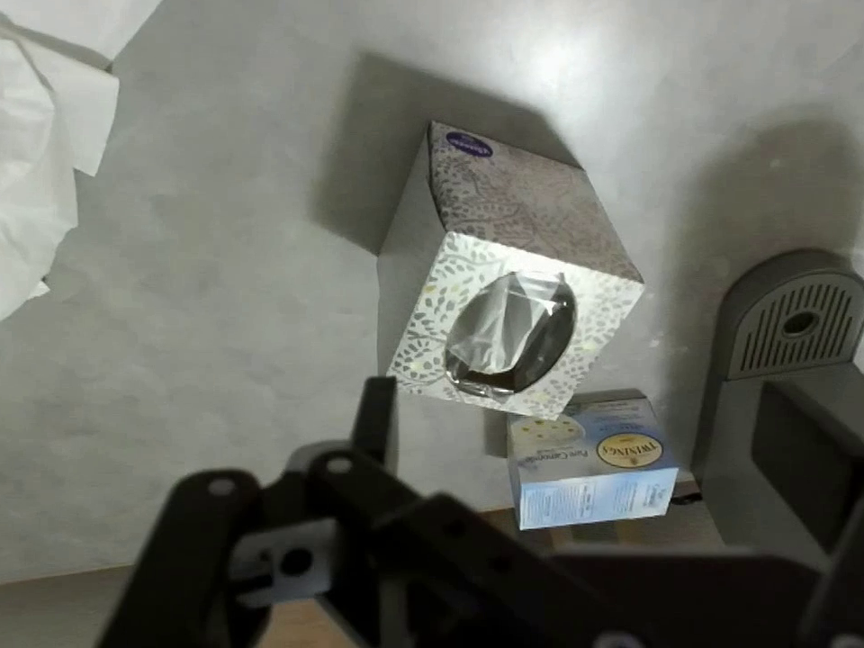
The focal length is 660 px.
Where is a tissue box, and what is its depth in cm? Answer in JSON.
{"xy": [508, 273], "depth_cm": 32.7}
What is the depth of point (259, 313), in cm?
50.0
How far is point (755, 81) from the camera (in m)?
0.409
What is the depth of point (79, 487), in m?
0.621
